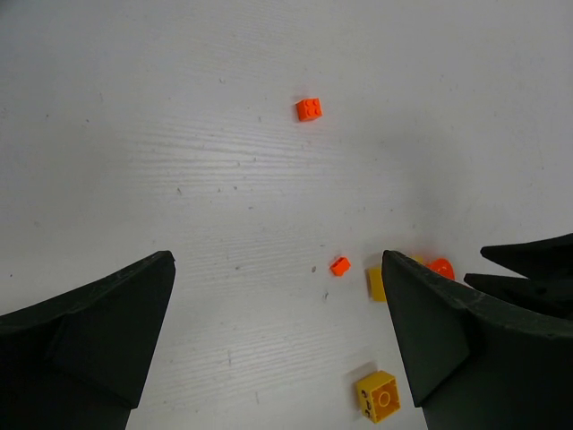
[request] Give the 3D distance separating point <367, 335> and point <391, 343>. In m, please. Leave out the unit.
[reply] 0.033
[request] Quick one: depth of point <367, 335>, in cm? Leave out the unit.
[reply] 33.4
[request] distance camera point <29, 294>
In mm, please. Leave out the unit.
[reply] 213
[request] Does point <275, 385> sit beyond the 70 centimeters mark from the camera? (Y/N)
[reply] N.
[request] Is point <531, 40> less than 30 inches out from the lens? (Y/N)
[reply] Y.
